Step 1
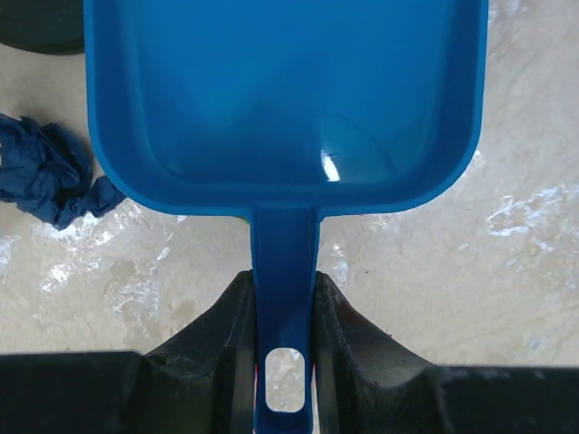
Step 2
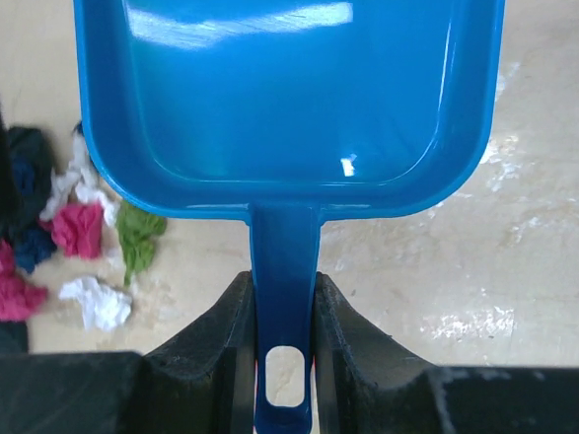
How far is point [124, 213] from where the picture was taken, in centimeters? I'd estimate 36.6 centimeters.
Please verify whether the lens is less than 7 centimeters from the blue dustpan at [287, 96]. Nope
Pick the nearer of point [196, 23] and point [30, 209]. Point [196, 23] is closest.
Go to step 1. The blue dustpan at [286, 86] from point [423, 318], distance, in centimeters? Straight line: 13.8 centimeters.
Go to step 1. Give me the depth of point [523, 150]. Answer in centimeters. Around 18.2 centimeters.
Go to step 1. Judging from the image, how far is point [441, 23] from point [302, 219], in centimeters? Somewhere around 7.5 centimeters.
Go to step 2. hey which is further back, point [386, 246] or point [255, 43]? My answer is point [386, 246].
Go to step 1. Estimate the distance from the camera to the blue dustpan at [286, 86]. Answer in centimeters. 13.8 centimeters.
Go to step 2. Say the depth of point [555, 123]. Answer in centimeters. It's 30.2 centimeters away.
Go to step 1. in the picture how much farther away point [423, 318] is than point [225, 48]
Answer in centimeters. 7.7 centimeters behind.
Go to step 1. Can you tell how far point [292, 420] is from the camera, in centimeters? I'd say 13.3 centimeters.
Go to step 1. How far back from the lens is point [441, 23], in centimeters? Somewhere near 13.4 centimeters.
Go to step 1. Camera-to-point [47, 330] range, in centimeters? That's 22.7 centimeters.
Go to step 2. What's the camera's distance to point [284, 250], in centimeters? Roughly 12.4 centimeters.
